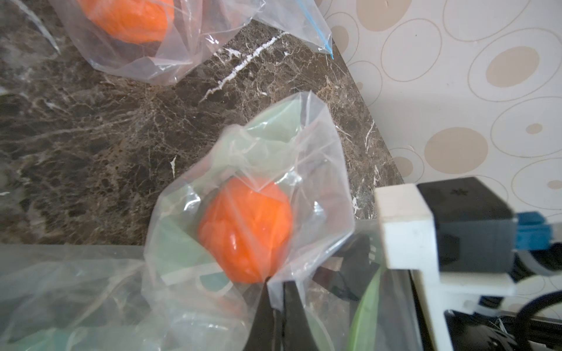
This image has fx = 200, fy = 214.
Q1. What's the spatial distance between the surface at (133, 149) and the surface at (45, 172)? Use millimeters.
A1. 48 millimeters

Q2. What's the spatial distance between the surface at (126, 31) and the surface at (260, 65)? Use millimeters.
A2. 156 millimeters

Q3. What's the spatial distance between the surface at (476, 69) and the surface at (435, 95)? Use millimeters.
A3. 67 millimeters

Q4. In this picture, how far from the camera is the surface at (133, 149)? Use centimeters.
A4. 15.3 centimeters

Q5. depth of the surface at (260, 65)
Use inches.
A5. 10.3 inches

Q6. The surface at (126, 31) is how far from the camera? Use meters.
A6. 0.135 meters

